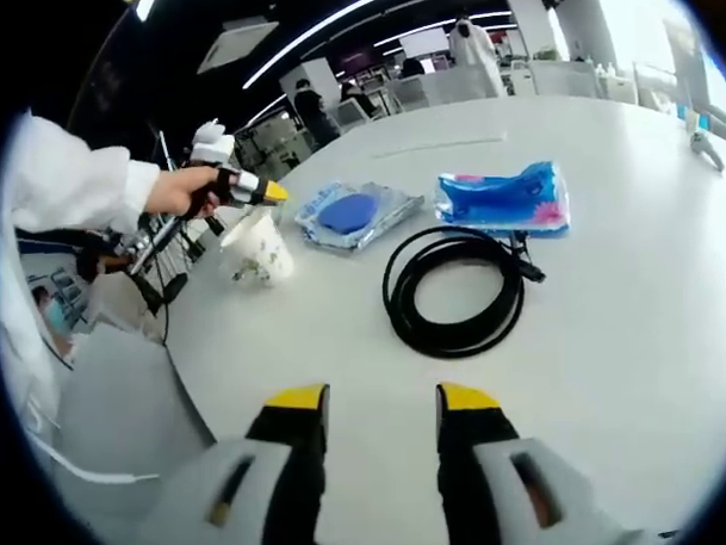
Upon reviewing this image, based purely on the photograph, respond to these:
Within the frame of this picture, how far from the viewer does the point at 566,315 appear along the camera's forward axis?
0.125 meters

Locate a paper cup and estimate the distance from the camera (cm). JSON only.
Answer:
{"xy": [258, 247], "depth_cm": 26.8}

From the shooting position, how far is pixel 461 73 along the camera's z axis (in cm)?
107.0

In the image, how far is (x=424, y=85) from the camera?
47.14 inches

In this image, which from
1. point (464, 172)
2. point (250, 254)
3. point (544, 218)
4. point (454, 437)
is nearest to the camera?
point (454, 437)

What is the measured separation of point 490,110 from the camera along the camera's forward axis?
1.795 ft

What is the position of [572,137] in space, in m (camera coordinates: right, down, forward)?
(0.369, -0.246, 0.278)

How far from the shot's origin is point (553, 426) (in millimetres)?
86

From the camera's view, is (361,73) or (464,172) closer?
(464,172)

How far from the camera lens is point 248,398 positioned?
0.630ft

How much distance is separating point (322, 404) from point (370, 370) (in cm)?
8.5

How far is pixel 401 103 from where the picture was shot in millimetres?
2268

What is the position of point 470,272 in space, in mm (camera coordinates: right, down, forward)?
(87, 0, 190)

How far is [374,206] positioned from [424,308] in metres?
0.177

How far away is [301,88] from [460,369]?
390.1cm

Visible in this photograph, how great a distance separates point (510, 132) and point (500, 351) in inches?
17.64

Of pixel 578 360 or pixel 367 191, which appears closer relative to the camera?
pixel 578 360

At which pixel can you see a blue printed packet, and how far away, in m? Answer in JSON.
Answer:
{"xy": [501, 199], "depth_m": 0.216}

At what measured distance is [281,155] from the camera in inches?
168.81

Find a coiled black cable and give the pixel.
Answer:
(454,291)
